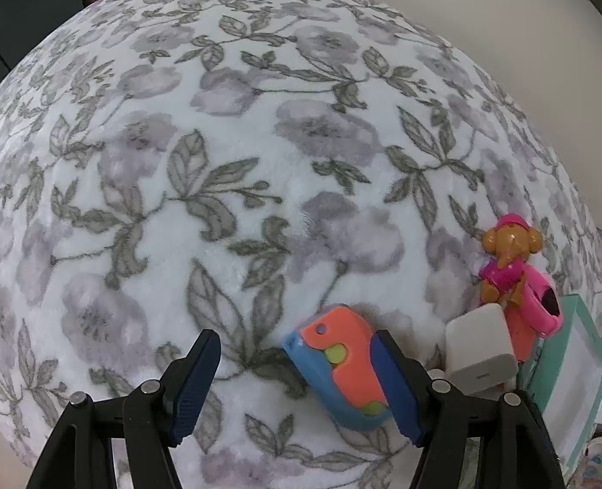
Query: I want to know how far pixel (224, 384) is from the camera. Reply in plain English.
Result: The distance between the lens and pixel (224, 384) is 5 in.
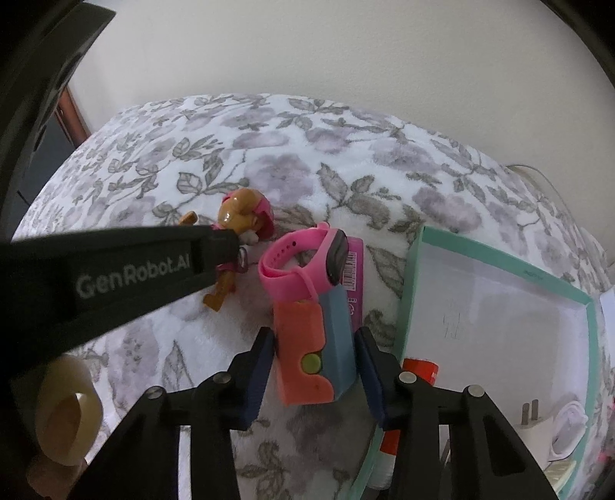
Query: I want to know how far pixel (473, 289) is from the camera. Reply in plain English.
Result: The distance between the lens and pixel (473, 289) is 6 in.
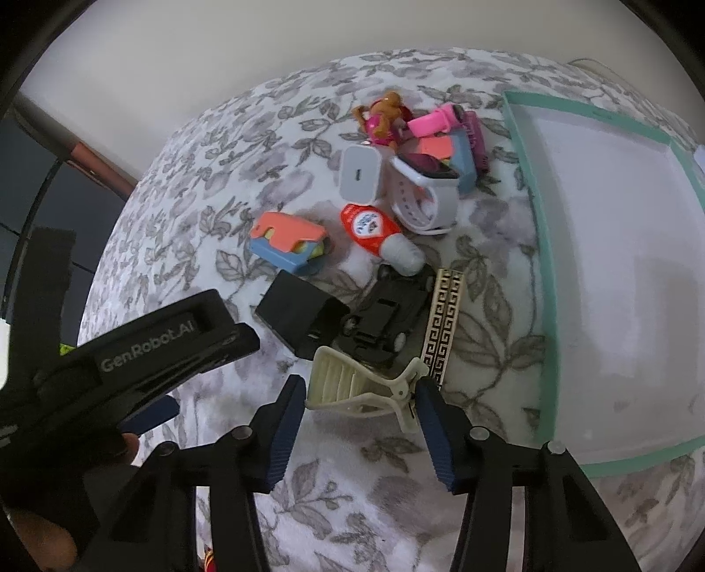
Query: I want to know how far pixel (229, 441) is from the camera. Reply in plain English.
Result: The distance between the lens and pixel (229, 441) is 3 in.
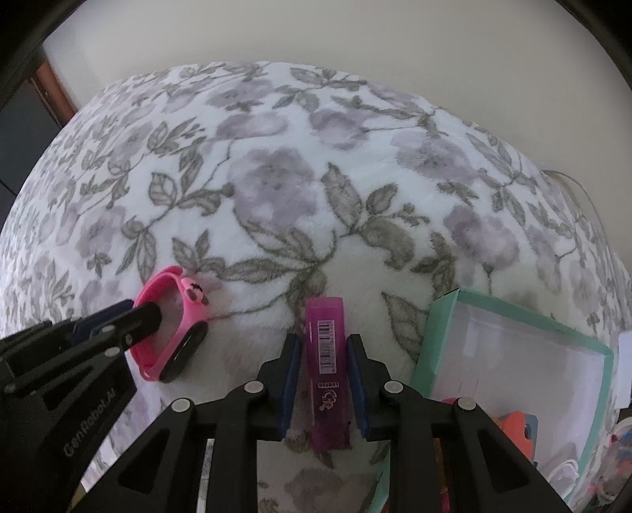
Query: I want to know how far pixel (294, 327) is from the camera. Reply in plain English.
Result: The distance between the lens and pixel (294, 327) is 5 in.
